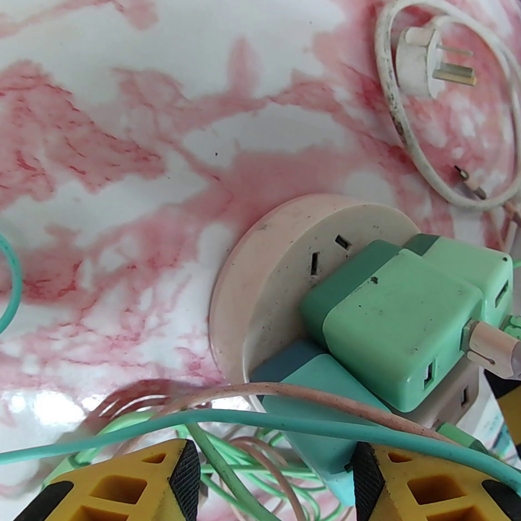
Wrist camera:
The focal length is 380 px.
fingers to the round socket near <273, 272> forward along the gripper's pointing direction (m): 0.044
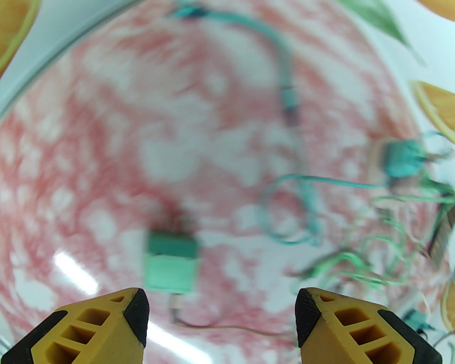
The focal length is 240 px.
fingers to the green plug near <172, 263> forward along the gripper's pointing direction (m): 0.062
